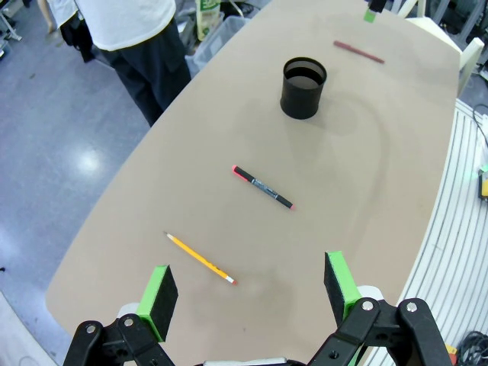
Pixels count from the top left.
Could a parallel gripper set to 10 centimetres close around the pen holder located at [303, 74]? yes
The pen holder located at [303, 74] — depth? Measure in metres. 0.520 metres
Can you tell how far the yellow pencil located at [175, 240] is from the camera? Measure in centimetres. 48.3 centimetres
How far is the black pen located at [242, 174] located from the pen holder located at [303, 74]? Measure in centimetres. 24.0 centimetres
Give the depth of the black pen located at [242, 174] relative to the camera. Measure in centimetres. 51.4 centimetres
